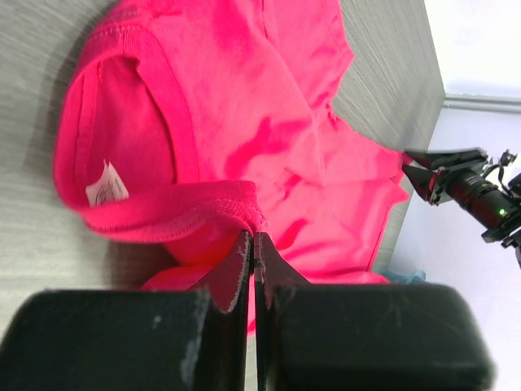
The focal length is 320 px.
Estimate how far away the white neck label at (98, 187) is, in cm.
17.7
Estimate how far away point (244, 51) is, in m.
0.229
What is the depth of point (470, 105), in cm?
78.6
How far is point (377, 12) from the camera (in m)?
0.399
